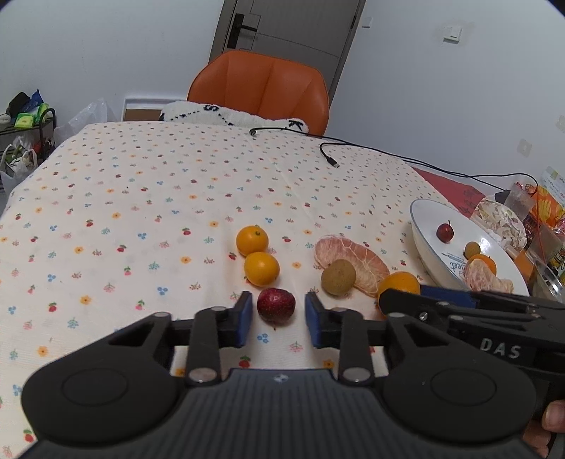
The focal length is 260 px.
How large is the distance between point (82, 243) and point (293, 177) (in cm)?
26.4

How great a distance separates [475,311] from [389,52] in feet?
5.17

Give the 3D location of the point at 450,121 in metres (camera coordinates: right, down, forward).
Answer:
(0.734, -0.492, 0.882)

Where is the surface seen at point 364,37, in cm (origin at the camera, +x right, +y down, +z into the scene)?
(54.8, -129.0, 128.3)

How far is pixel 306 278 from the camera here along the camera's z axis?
206mm

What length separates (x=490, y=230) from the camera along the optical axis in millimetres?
395

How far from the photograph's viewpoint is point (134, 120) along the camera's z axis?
4.203ft

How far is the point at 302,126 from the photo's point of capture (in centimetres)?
78.5

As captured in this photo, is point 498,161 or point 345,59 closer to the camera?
point 498,161

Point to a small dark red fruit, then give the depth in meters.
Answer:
(275, 304), 0.150 meters

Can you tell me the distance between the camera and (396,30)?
3.411 feet

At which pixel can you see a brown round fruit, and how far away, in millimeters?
(338, 276), 189 millimeters

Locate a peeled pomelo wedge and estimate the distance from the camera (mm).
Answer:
[353, 261], 215 mm

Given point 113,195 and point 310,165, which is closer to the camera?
point 113,195

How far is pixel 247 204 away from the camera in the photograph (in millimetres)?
265

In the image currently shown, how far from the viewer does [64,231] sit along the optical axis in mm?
166

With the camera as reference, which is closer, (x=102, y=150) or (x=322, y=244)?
(x=322, y=244)

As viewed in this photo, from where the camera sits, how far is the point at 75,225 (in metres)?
0.17

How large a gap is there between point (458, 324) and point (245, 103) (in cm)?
91.5

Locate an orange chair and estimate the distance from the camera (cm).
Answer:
(261, 84), 81.4 cm

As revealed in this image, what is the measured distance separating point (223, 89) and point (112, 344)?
0.91 m
